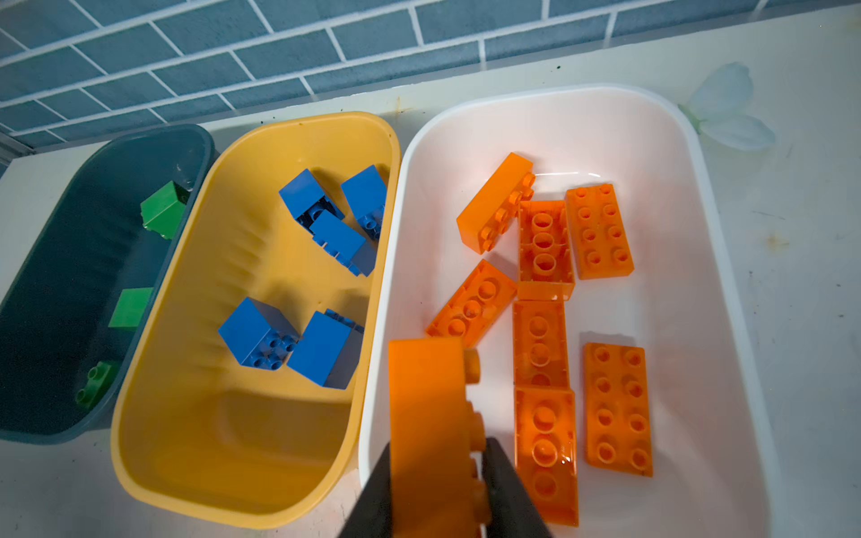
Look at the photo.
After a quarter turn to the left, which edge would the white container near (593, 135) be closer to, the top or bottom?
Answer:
top
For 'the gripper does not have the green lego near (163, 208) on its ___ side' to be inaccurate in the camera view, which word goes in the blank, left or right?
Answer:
left
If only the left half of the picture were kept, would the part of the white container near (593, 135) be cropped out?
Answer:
yes
